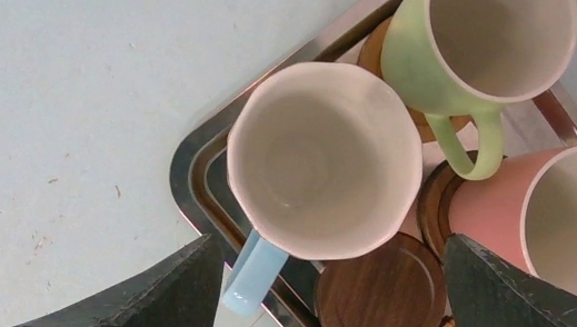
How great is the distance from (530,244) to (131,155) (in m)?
0.26

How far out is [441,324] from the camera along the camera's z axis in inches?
12.64

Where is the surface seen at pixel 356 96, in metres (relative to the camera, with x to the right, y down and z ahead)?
(0.030, -0.029, 0.207)

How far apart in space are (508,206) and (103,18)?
26.0 centimetres

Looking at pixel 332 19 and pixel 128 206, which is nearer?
pixel 128 206

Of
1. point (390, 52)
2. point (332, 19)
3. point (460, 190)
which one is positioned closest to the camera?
point (390, 52)

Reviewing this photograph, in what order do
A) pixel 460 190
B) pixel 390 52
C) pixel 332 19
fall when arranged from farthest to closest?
pixel 332 19 → pixel 460 190 → pixel 390 52

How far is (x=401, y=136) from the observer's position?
0.20 meters

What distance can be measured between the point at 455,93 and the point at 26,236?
25.8 cm

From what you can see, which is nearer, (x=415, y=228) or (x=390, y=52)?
(x=390, y=52)

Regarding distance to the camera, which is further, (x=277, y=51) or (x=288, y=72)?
(x=277, y=51)

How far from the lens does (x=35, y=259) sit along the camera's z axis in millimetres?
297

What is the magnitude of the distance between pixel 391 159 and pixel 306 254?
58 mm

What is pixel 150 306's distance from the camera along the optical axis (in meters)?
0.09

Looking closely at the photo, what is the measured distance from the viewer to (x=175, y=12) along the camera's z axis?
314 millimetres

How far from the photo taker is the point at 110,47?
308mm

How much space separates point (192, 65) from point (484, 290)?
249 millimetres

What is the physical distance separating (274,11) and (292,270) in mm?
171

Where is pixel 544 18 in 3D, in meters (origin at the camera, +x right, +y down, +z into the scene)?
(0.132, -0.075, 0.238)

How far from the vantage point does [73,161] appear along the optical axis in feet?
0.99

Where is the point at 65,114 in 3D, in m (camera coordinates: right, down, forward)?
(-0.134, -0.029, 0.303)

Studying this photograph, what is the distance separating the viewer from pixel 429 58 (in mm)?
222

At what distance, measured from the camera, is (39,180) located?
30.0 centimetres
